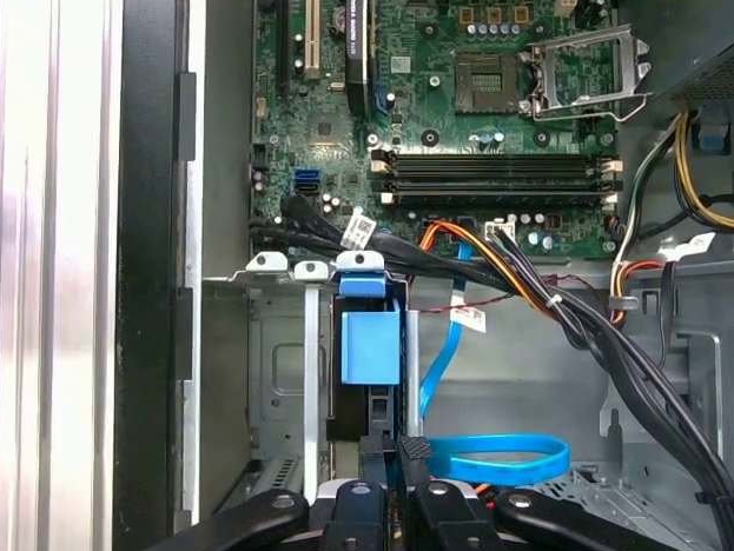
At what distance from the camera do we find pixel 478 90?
31.6cm

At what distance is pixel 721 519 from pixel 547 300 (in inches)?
4.57

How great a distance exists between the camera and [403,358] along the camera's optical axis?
0.588 feet

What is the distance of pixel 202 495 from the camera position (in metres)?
0.161

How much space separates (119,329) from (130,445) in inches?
1.53

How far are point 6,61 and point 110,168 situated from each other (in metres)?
0.115

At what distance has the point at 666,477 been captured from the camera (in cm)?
26.6

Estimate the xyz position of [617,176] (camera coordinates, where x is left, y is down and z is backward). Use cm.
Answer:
(-17.1, -6.8, -31.9)

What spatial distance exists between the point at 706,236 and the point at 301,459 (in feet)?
0.880

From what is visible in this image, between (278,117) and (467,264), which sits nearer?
(467,264)

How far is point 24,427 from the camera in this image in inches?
12.90

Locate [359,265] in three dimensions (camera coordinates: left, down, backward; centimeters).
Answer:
(0.3, -0.4, -17.0)

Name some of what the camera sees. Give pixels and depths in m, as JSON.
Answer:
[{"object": "table slats", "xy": [46, 273], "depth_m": 0.333}, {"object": "motherboard", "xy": [458, 120], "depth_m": 0.316}]

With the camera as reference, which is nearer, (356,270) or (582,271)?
(356,270)

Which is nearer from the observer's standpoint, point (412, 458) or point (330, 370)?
point (412, 458)

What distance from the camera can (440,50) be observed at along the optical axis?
318 millimetres

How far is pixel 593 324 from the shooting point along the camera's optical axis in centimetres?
24.6

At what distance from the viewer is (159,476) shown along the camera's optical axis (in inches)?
5.99
